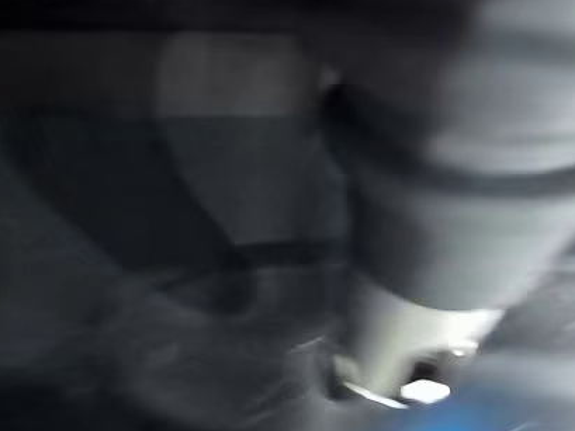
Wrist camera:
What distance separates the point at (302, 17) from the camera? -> 8.1 centimeters
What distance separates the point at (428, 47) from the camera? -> 10.6 centimeters
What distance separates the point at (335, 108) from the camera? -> 9.5 centimeters
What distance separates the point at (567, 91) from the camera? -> 10.3 centimeters
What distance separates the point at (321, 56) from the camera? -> 8.1 centimeters
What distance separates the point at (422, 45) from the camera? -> 10.6 centimeters
